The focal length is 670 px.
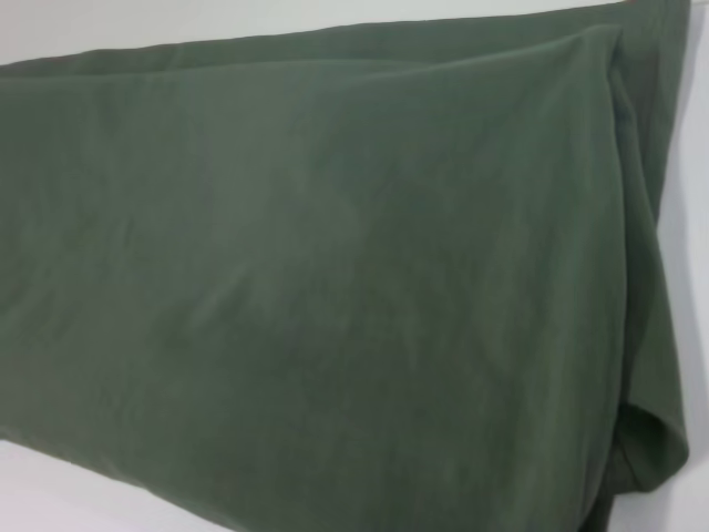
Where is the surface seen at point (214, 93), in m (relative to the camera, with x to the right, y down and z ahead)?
(-0.079, -0.095, 0.366)

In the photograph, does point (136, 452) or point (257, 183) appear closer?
point (136, 452)

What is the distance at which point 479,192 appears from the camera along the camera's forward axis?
0.27 m

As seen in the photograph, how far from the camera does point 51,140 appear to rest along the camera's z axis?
40.0cm

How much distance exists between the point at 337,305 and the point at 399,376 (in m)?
0.04

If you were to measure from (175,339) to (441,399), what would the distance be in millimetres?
120

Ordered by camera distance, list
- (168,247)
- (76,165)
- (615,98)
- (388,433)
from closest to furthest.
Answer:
1. (388,433)
2. (615,98)
3. (168,247)
4. (76,165)

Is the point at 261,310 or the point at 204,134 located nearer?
the point at 261,310

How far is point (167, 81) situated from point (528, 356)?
0.27m

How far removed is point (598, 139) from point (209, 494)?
197 millimetres

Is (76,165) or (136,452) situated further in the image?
(76,165)

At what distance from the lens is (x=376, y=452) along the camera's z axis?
9.03 inches

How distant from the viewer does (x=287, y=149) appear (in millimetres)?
322

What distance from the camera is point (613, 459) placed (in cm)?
21.1

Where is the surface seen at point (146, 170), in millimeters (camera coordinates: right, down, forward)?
(-111, -51, 352)

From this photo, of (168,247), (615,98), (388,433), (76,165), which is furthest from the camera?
(76,165)

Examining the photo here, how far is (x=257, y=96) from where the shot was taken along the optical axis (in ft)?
1.15

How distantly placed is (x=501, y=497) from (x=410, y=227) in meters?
0.11

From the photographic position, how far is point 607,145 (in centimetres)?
25.9

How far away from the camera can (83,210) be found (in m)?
0.35

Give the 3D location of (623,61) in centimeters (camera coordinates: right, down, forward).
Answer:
(10.8, -8.5, 27.9)

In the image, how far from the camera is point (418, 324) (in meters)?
0.25

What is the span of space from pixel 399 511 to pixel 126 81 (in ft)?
1.01
